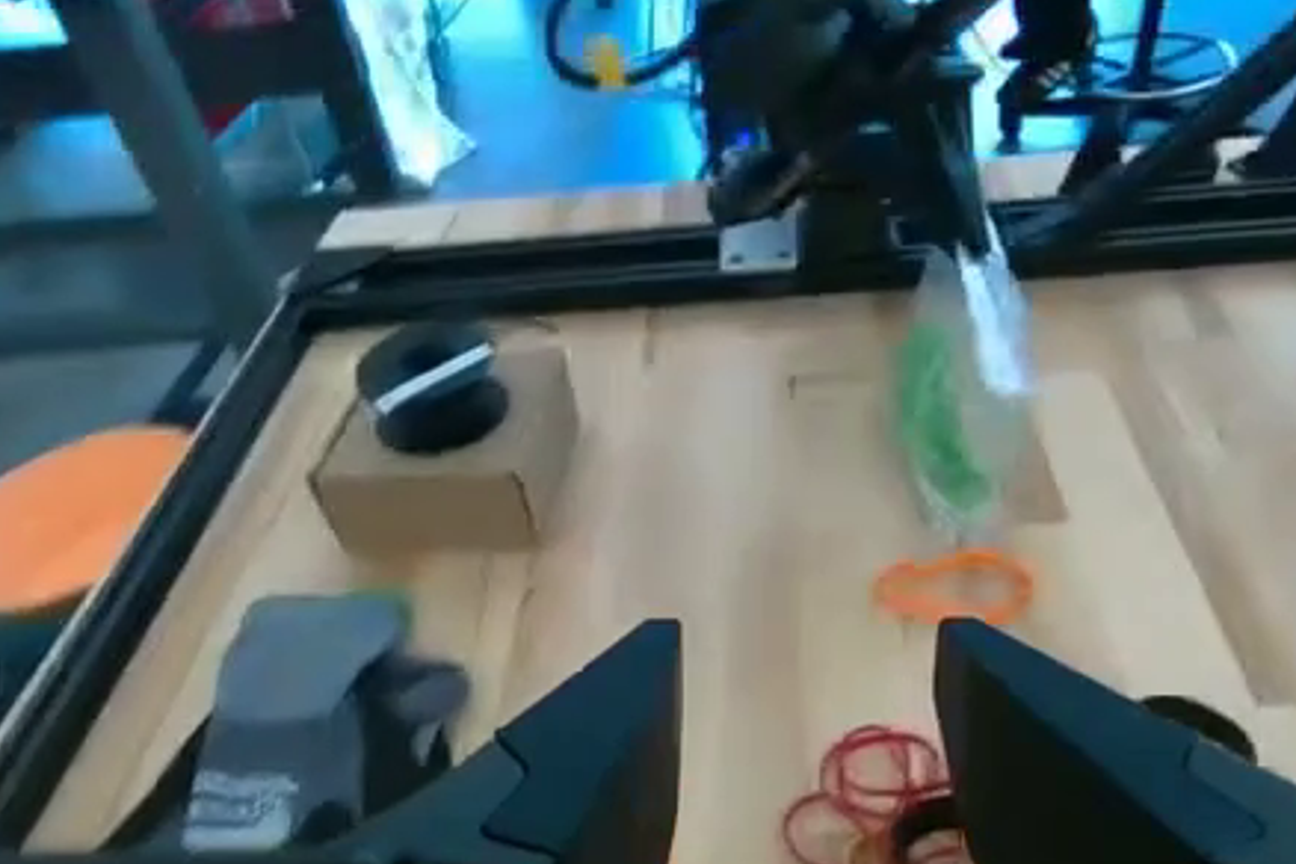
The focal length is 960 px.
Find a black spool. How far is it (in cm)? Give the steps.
Location: (445, 418)
Endpoints: (371, 408), (489, 369)
Apparent span = sqrt((489 - 371)**2 + (408 - 369)**2) = 124 px
Real span ~ 5.6 cm
Distance from the camera = focal length * real span / apparent span = 960 * 5.6 / 124 = 43.4 cm
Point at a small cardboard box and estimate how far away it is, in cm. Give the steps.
Location: (406, 504)
Endpoints: (324, 513), (579, 427)
Apparent span = sqrt((579 - 324)**2 + (513 - 427)**2) = 269 px
Real span ~ 13.7 cm
Distance from the camera = focal length * real span / apparent span = 960 * 13.7 / 269 = 48.9 cm
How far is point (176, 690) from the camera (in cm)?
43.0
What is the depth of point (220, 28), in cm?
155.8
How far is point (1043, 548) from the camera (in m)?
0.447
